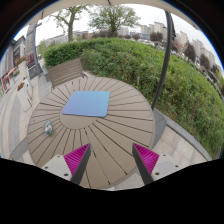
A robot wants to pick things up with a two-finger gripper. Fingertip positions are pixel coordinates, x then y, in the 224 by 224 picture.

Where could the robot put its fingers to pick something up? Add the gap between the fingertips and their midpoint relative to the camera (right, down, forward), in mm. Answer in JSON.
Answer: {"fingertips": [[43, 132], [53, 123]], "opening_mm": 81, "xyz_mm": [-338, 88, 365]}

